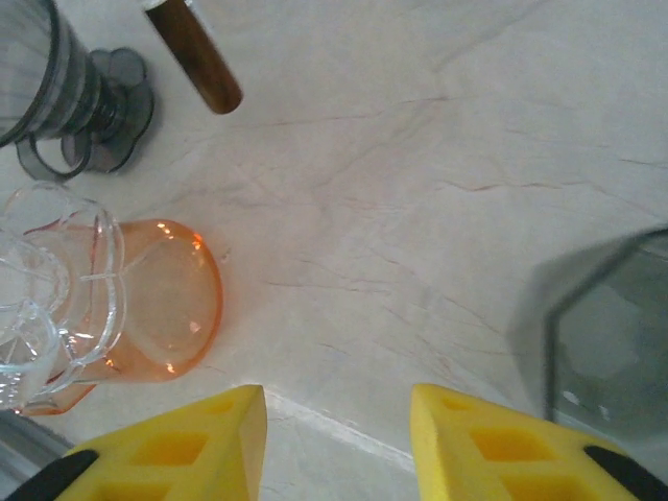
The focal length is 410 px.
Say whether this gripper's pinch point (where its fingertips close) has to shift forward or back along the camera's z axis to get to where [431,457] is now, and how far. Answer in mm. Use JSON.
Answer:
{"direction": "back", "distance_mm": 17}

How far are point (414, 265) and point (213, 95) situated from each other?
0.466 ft

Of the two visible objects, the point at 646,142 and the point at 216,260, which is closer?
the point at 646,142

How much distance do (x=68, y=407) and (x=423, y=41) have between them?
0.348 meters

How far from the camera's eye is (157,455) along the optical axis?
0.071 m

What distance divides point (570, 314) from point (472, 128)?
0.341ft

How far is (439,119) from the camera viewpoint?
0.723 feet

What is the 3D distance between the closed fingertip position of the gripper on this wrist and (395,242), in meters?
0.142

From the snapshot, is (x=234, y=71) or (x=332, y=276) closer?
(x=332, y=276)

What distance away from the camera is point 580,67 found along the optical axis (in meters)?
0.198

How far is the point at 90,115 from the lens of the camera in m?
0.264

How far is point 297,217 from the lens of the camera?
247 millimetres

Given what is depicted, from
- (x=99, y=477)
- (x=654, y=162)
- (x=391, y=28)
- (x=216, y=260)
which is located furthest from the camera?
(x=216, y=260)

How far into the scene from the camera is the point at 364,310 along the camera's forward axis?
22.7 centimetres

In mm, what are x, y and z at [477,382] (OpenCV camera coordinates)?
(74, 65, 204)

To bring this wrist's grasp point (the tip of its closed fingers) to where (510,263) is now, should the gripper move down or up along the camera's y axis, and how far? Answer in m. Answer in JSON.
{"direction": "up", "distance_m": 0.029}

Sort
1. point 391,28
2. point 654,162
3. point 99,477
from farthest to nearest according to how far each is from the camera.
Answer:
point 391,28, point 654,162, point 99,477

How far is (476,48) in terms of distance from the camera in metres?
0.216

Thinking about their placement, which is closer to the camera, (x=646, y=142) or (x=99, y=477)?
(x=99, y=477)

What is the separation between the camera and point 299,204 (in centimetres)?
24.7

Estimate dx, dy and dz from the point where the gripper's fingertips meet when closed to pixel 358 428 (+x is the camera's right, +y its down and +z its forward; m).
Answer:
(0.015, 0.061, 0.131)

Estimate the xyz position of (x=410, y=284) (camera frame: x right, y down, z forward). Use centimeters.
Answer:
(4.4, 1.7, 22.0)

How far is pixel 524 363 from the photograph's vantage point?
0.645ft

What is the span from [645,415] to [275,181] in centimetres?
22.1

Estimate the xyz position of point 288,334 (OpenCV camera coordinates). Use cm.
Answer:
(-2.4, 4.9, 24.3)

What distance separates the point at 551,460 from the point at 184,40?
21.6cm

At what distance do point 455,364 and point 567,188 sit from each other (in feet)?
0.335
